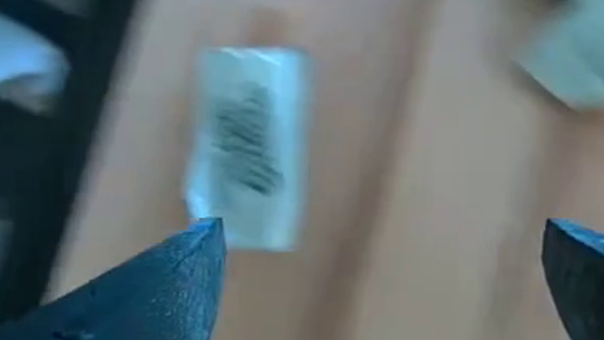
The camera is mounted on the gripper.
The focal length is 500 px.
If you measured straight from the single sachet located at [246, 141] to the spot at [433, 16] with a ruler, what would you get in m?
I'd say 0.07 m.

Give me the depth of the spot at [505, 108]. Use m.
0.15 m, roughly.

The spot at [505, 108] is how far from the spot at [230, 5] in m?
The distance is about 0.09 m.

